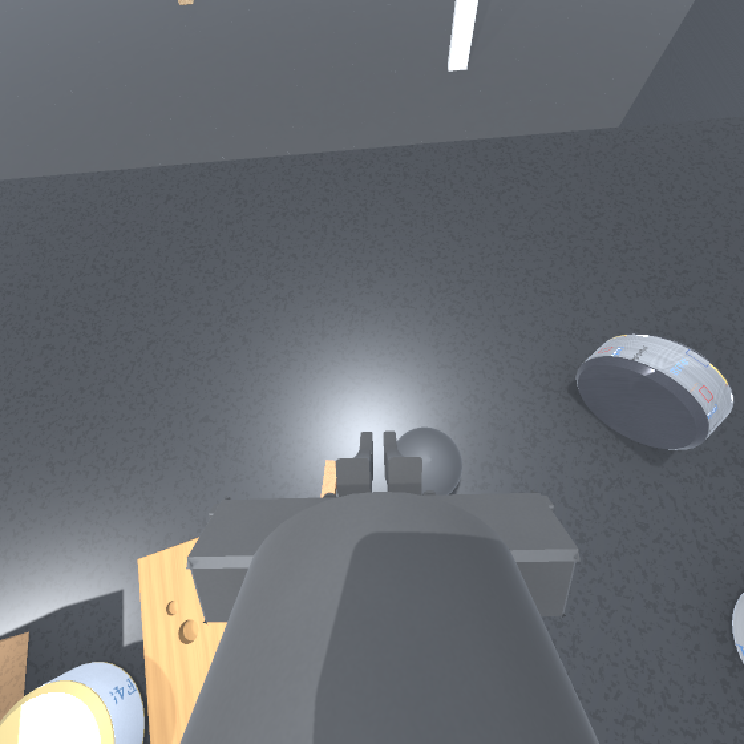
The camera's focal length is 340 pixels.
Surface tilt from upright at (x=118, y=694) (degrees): 0
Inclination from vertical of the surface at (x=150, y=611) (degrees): 90
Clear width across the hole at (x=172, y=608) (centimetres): 1.0
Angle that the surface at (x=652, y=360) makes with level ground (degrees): 27
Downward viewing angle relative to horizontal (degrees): 69
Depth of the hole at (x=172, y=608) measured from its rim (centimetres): 0.3
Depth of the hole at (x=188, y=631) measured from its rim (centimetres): 0.6
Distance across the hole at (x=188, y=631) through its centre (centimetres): 1.5
